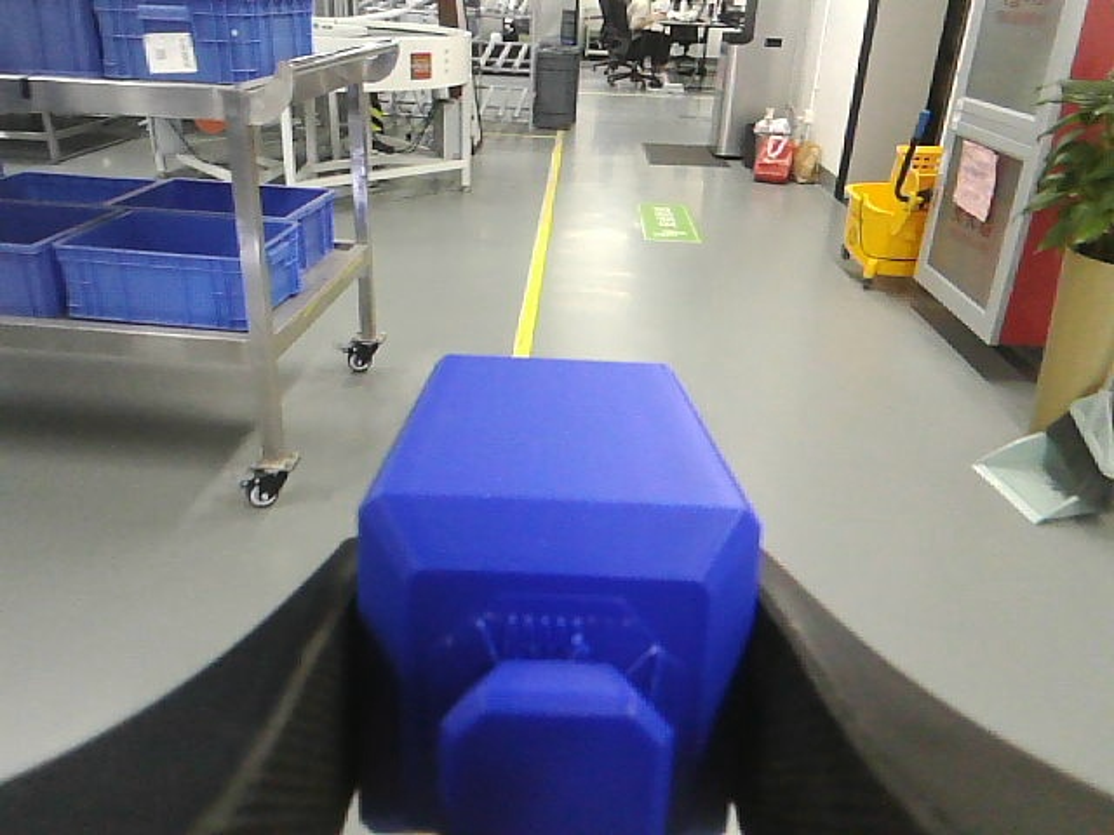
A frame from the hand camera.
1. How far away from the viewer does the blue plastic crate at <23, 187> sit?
about 2231mm
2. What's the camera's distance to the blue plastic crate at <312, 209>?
about 2171mm
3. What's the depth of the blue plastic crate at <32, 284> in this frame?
about 1799mm
